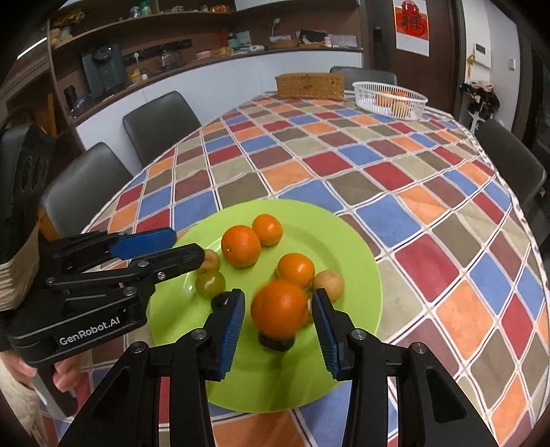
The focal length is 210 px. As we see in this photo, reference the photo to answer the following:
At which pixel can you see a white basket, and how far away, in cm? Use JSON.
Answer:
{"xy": [390, 95], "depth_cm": 42.6}

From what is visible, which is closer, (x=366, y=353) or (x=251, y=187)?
(x=366, y=353)

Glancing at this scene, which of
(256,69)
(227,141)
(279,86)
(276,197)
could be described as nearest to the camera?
(276,197)

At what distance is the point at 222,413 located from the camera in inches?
4.91

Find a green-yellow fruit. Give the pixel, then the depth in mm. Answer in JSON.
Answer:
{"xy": [210, 283], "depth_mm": 184}

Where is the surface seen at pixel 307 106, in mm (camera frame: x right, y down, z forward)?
(93, -420, 588)

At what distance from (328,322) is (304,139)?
0.402 meters

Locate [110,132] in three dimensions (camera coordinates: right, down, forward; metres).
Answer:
(-0.751, -0.467, 0.640)

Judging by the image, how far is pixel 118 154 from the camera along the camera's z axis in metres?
0.713

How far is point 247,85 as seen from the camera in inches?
54.70

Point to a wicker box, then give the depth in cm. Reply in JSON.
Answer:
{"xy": [309, 86], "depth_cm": 63.1}

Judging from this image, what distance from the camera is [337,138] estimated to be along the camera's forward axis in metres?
0.401

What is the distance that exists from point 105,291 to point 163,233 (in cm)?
9.2

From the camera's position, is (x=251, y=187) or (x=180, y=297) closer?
(x=180, y=297)

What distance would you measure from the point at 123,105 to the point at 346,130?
975mm

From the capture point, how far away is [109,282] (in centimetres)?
8.1

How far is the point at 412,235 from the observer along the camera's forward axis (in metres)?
0.218

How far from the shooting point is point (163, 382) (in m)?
0.142

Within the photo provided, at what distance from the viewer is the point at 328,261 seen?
0.202 metres

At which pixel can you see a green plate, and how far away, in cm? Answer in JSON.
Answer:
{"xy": [347, 241], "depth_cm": 20.4}

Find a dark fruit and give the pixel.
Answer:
[277,342]

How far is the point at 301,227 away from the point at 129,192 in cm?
40.1
